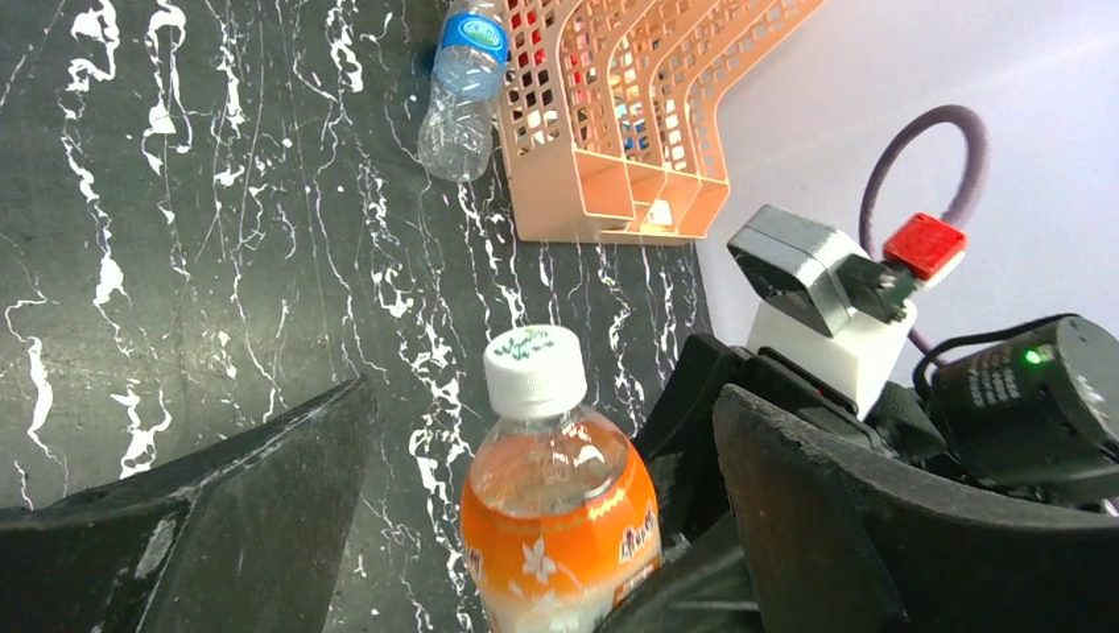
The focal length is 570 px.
the white cap grip opening: 3 centimetres.
the white cap observed depth: 17 centimetres.
the orange plastic bottle camera depth: 17 centimetres.
